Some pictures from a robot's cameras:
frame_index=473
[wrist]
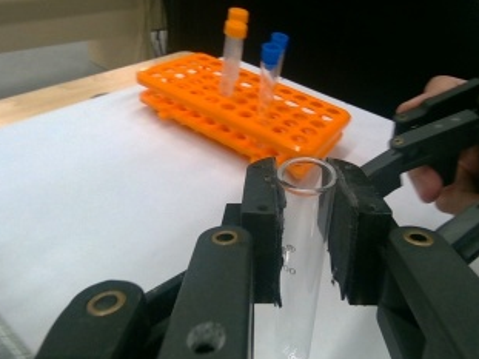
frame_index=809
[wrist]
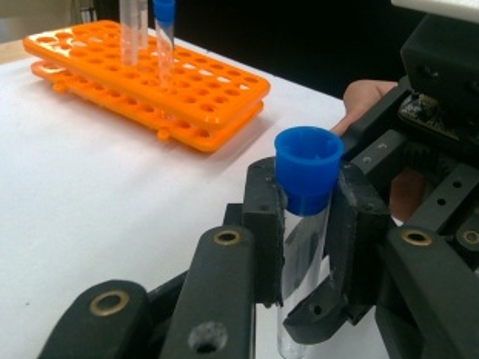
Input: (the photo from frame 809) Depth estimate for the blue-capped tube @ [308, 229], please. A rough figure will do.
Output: ~10cm
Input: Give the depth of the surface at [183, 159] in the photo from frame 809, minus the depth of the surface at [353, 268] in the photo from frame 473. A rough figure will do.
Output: 25cm
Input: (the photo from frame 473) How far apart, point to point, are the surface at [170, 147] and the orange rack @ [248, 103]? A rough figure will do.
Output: ~10cm
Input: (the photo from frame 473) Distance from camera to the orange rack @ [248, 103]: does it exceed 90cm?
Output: No
